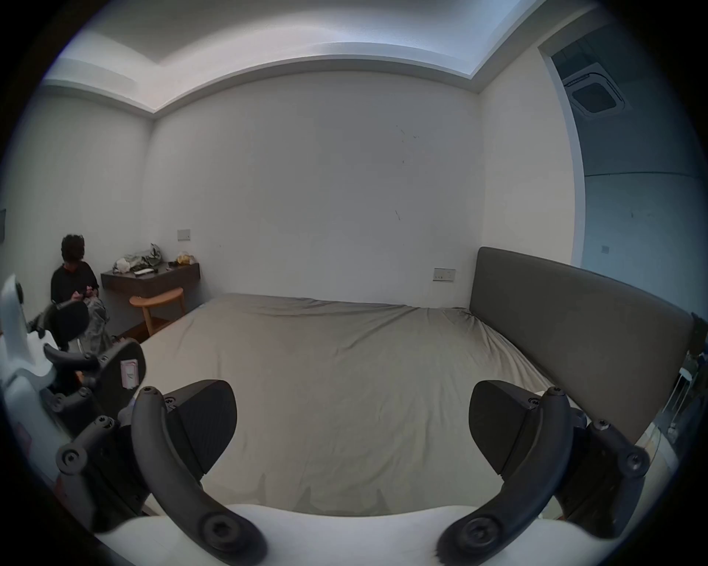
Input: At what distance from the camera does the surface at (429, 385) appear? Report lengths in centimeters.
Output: 69.7 centimeters
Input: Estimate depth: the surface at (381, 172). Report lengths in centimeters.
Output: 130.6 centimeters
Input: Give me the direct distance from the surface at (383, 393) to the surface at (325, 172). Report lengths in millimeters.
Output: 1363 millimeters
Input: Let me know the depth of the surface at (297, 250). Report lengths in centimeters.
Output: 145.6 centimeters
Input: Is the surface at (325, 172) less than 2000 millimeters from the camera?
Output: yes
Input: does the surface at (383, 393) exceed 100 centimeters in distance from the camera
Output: no
